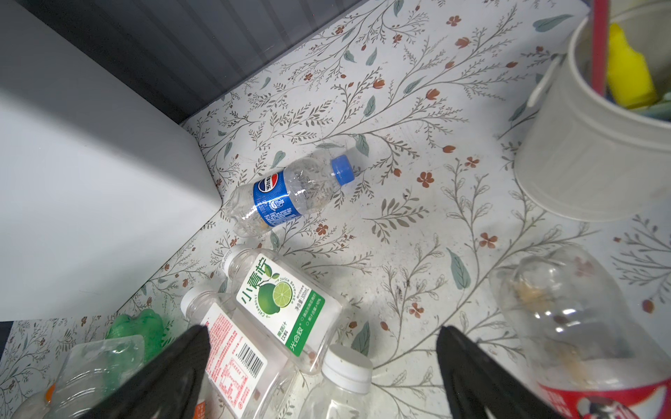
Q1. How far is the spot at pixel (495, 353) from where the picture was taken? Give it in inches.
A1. 7.3 in.

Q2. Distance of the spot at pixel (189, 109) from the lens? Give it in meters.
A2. 0.533 m.

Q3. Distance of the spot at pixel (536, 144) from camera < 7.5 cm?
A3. No.

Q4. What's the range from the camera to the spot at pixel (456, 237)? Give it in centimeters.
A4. 22.2 cm.

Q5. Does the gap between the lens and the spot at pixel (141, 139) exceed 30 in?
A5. No.

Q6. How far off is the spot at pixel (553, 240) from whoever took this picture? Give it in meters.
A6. 0.193 m.

